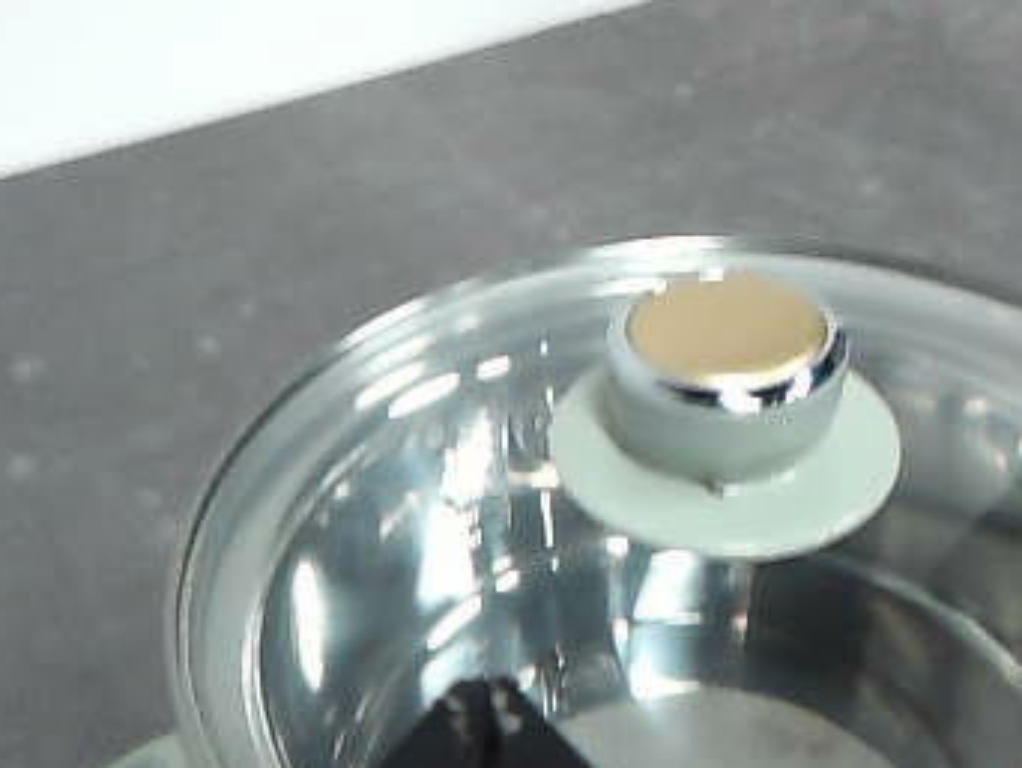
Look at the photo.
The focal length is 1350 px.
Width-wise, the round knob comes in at 44 mm.
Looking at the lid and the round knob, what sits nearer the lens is the round knob.
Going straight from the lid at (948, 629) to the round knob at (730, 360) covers 146 mm.
